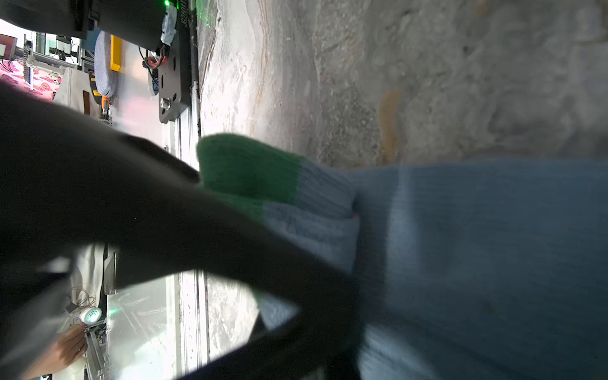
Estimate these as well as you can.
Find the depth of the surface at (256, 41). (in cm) 14.5 centimeters
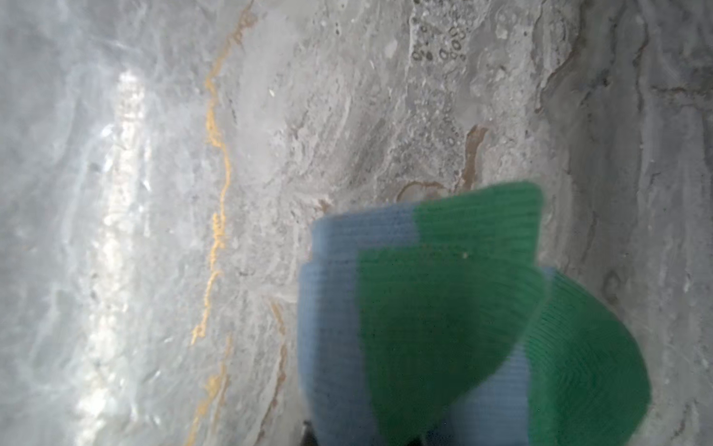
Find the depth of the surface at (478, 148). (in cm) 13.0 centimeters
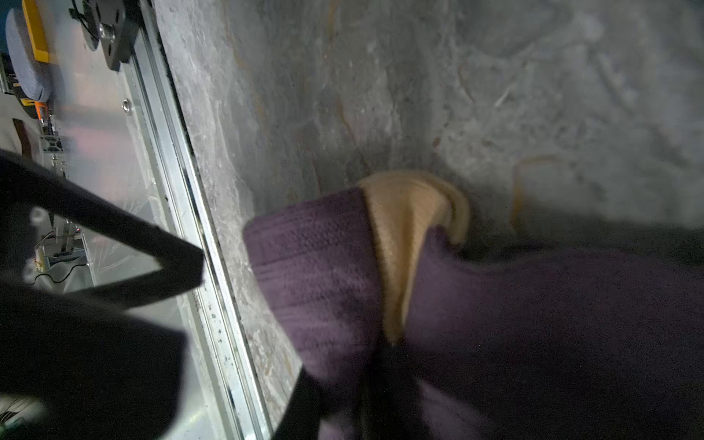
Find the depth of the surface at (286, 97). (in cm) 10.6 centimeters
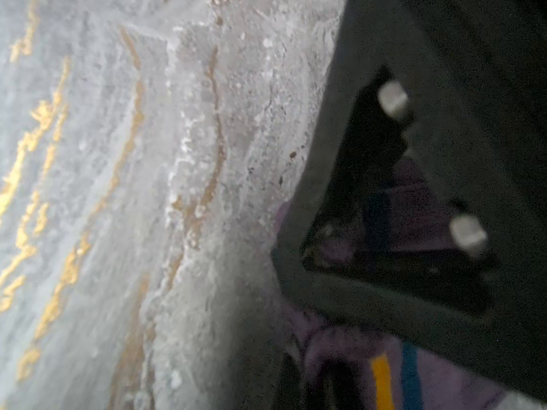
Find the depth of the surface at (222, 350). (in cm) 10.0 centimeters
